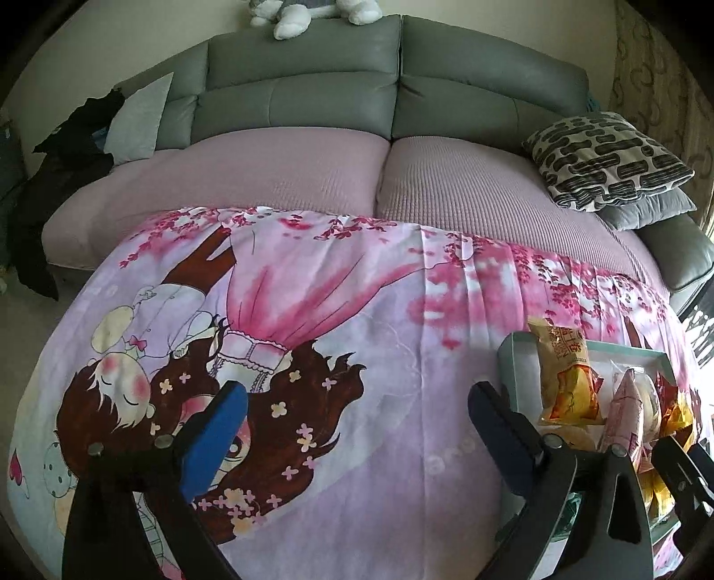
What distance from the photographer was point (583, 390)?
137 mm

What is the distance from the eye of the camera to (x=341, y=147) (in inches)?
23.24

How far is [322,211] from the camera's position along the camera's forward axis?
397mm

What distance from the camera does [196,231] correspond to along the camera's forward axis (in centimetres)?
32.2

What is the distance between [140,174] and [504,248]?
97.5 centimetres

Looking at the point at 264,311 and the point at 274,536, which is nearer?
the point at 274,536

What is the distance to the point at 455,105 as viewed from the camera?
64.8 cm

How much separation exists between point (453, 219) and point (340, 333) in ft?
0.864

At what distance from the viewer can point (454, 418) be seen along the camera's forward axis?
0.609 ft

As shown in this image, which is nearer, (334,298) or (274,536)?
(274,536)

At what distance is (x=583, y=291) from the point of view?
278mm

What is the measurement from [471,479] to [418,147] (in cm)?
71.9

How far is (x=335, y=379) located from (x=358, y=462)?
67 mm

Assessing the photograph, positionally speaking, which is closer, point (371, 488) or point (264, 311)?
point (371, 488)

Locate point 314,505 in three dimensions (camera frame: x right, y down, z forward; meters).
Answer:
(-0.027, 0.131, 0.145)

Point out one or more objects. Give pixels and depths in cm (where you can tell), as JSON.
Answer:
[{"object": "box", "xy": [625, 350]}, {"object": "grey sofa", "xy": [313, 89], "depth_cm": 68.1}]

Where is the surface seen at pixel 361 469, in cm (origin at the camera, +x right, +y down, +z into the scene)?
(0.4, 11.0, 16.3)

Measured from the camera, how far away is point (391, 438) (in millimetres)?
178
